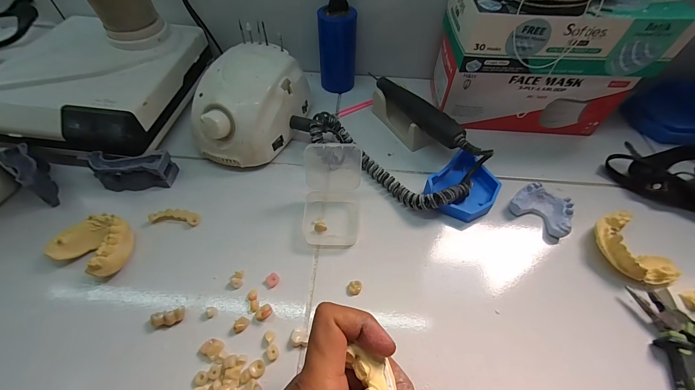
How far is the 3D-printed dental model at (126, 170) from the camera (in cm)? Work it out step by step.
Edges: (91, 169), (178, 167)
Actual size ≈ 9.6 cm
Size in pixels = √((178 - 91)² + (169 - 167)²) = 87 px
Focal length ≈ 300 px
Distance from the camera = focal length · actual size / size in pixels = 300 · 9.6 / 87 = 33.1 cm
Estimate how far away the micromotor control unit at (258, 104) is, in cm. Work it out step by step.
Edges: (248, 41), (248, 167)
Actual size ≈ 14.9 cm
Size in pixels = 167 - 41 = 126 px
Distance from the camera = focal length · actual size / size in pixels = 300 · 14.9 / 126 = 35.5 cm
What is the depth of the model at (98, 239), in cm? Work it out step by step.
Edges: (46, 245), (134, 245)
Actual size ≈ 8.2 cm
Size in pixels = 134 - 46 = 88 px
Distance from the camera = focal length · actual size / size in pixels = 300 · 8.2 / 88 = 28.0 cm
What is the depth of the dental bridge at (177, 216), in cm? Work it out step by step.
Edges: (148, 215), (201, 219)
Actual size ≈ 5.4 cm
Size in pixels = √((201 - 148)² + (219 - 215)²) = 53 px
Distance from the camera = focal length · actual size / size in pixels = 300 · 5.4 / 53 = 30.6 cm
